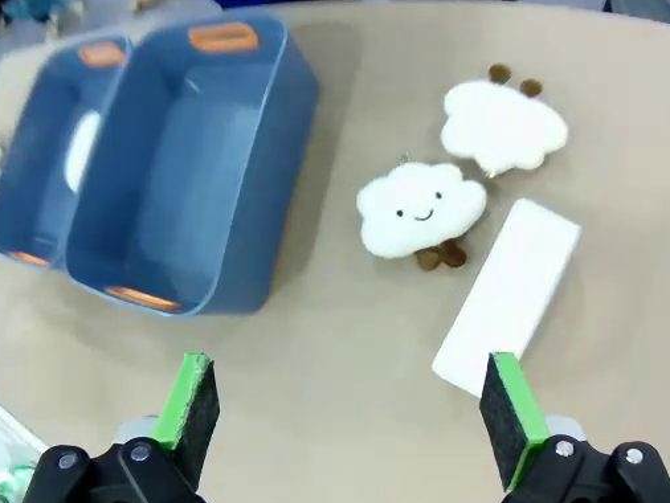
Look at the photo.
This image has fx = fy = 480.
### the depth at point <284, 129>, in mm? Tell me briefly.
In this image, the depth of point <284, 129> is roughly 402 mm.

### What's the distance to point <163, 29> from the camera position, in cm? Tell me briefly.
Point <163, 29> appears at a camera distance of 44.9 cm.

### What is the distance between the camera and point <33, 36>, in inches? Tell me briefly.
Point <33, 36> lies at roughly 96.7 in from the camera.

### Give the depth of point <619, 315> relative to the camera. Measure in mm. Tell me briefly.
The distance from the camera to point <619, 315> is 328 mm.

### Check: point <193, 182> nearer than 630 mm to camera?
yes

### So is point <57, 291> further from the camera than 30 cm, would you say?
yes

